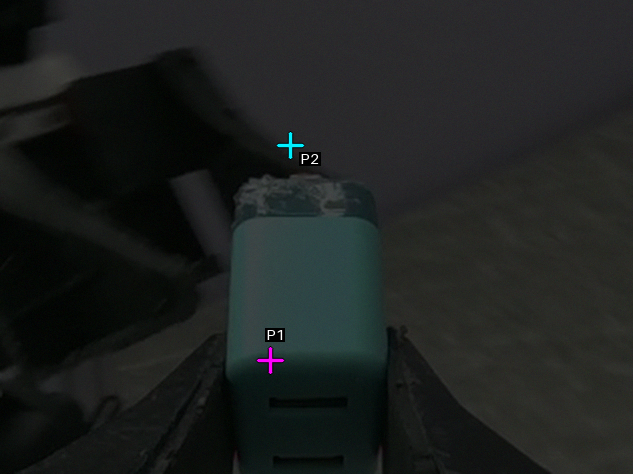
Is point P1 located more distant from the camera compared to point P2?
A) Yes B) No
B
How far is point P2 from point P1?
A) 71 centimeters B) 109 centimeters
A
